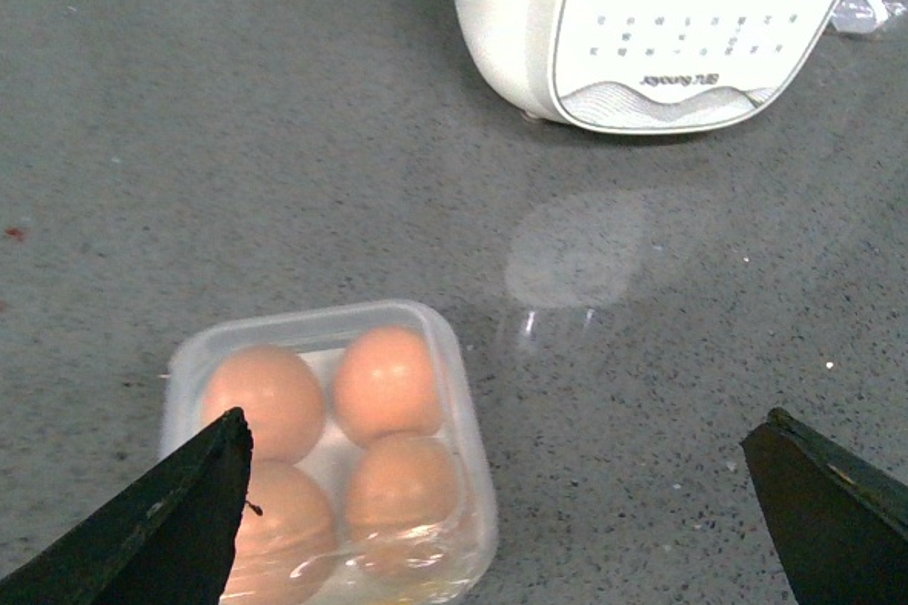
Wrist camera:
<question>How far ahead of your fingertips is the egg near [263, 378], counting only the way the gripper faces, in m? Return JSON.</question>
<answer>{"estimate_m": 0.079}</answer>
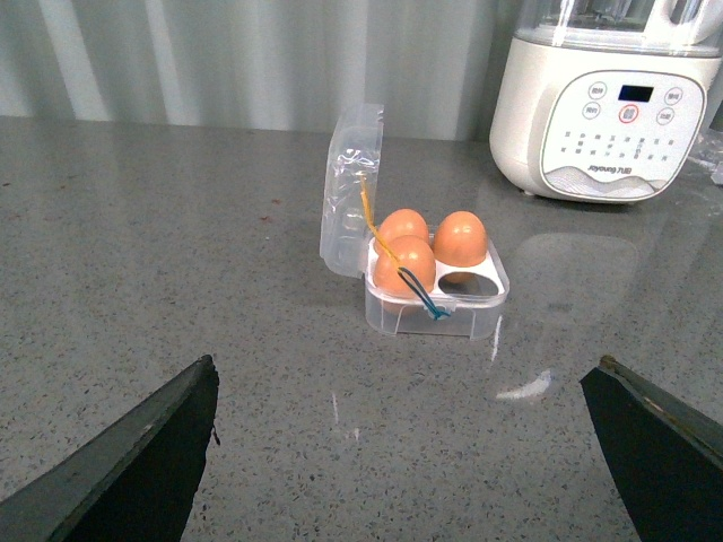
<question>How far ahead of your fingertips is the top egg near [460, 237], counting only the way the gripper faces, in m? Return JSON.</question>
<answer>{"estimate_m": 0.217}</answer>
